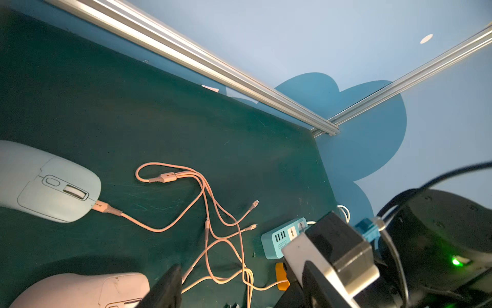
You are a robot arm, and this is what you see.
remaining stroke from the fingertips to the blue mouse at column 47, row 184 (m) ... 0.082
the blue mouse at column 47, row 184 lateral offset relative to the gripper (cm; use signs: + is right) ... -19.3
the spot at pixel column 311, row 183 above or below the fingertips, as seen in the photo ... above
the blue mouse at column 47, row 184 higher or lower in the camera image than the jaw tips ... higher
